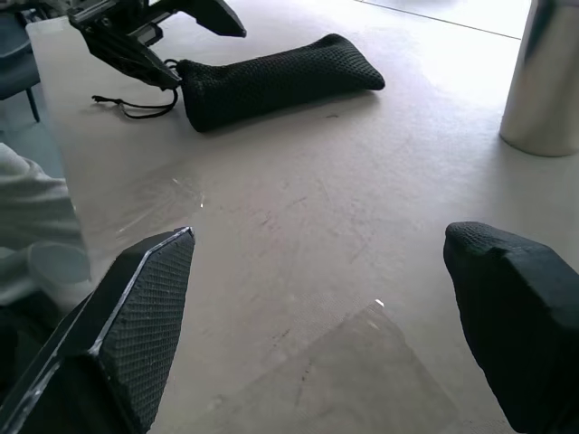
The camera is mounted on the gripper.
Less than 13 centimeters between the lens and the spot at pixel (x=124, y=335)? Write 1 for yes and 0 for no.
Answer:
1
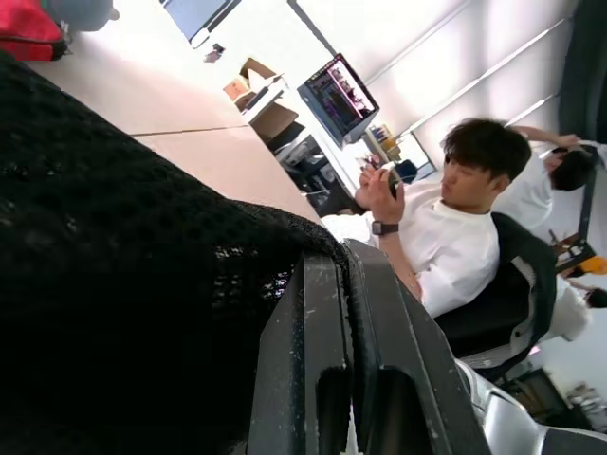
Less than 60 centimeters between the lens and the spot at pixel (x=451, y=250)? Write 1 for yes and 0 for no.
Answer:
0
